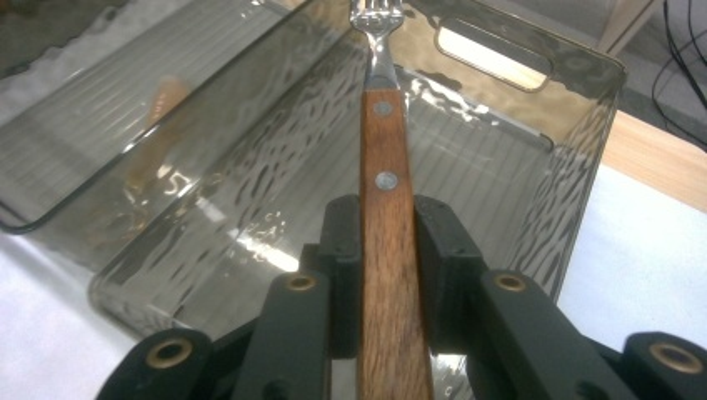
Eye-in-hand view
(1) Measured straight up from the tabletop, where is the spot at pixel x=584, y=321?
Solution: 0.0 centimetres
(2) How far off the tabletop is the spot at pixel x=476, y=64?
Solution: 3.5 centimetres
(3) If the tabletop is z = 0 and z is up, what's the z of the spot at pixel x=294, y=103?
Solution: 1.8 centimetres
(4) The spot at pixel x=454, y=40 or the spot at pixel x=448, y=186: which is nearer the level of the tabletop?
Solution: the spot at pixel x=448, y=186
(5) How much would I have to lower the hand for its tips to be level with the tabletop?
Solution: 11.3 centimetres
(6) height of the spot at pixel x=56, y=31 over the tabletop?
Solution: 3.7 centimetres
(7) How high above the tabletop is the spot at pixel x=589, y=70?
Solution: 6.6 centimetres
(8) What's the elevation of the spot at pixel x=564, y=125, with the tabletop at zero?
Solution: 2.3 centimetres
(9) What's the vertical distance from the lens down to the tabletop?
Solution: 21.4 centimetres
